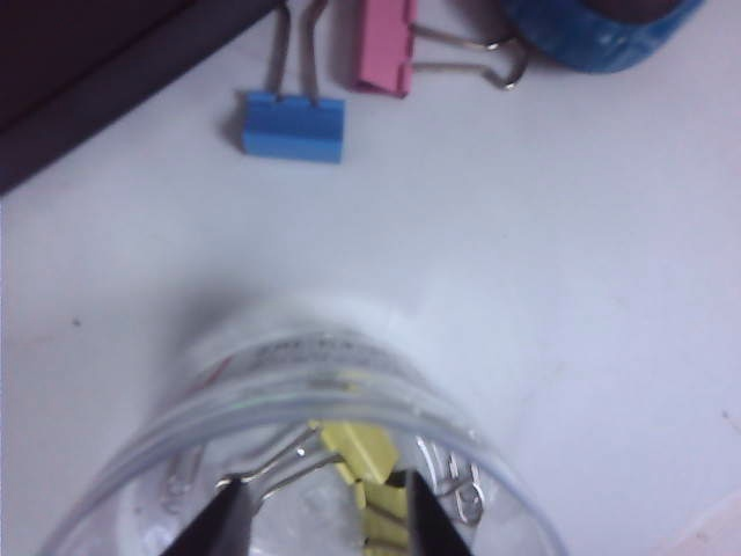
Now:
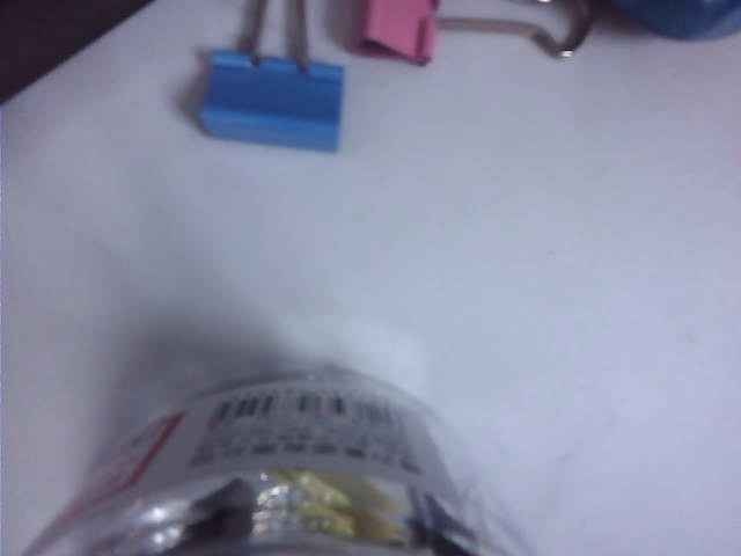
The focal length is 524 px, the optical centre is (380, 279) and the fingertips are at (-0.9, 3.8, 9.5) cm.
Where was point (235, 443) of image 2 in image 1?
[279, 359]
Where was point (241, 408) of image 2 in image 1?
[277, 347]
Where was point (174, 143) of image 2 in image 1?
[220, 159]
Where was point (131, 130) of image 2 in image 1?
[189, 150]
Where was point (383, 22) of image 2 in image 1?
[372, 67]
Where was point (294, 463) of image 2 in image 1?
[321, 364]
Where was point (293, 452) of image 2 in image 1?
[320, 360]
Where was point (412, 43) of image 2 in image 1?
[394, 82]
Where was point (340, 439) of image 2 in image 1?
[351, 357]
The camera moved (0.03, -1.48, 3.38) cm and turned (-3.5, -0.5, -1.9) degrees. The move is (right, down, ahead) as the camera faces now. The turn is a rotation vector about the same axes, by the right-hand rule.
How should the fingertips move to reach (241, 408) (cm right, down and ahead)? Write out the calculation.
In image 1: (277, 347)
Lens distortion: small
With the camera's turn undone = (277, 347) rotated by (3.5, 0.5, 1.9) degrees = (281, 311)
Shift in y = 311 - 408 = -97 px
Pixels from centre = 311 - 279 = 32 px
Depth = (focal length × move down - pixels from centre × move ahead) / shift = (524 × (-1.48) - 32 × 3.38) / (-97) = (-775.52 - 108.16) / (-97) = -883.68 / (-97) = 9.1 cm
Right of the camera = (x - centre x) × depth / focal length = (241 - 380) × 9.1 / 524 = -2.4 cm
Down from the camera = (y - centre y) × depth / focal length = (408 - 279) × 9.1 / 524 = 2.2 cm
Offset = (right, down, depth) - fingertips = (-2.4, 2.2, 9.1) - (-0.9, 3.8, 9.5) = (-1.5, -1.6, -0.4) cm
Would the fingertips close on that exact spot? maybe
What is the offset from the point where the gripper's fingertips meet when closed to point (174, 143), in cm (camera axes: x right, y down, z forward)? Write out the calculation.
In image 1: (220, 159)
Lens distortion: small
With the camera's turn undone = (220, 159) rotated by (3.5, 0.5, 1.9) degrees = (227, 120)
Shift in x = 227 - 174 = 53 px
Pixels from centre = 227 - 380 = -153 px
Depth = (focal length × move right - pixels from centre × move ahead) / shift = (524 × 0.03 - (-153) × 3.38) / 53 = (15.72 - (-517.14)) / 53 = 532.86 / 53 = 10.1 cm
Right of the camera = (x - centre x) × depth / focal length = (174 - 380) × 10.1 / 524 = -4.0 cm
Down from the camera = (y - centre y) × depth / focal length = (143 - 279) × 10.1 / 524 = -2.6 cm
Offset = (right, down, depth) - fingertips = (-4.0, -2.6, 10.1) - (-0.9, 3.8, 9.5) = (-3.1, -6.4, 0.6) cm
Would the fingertips close on that exact spot? no
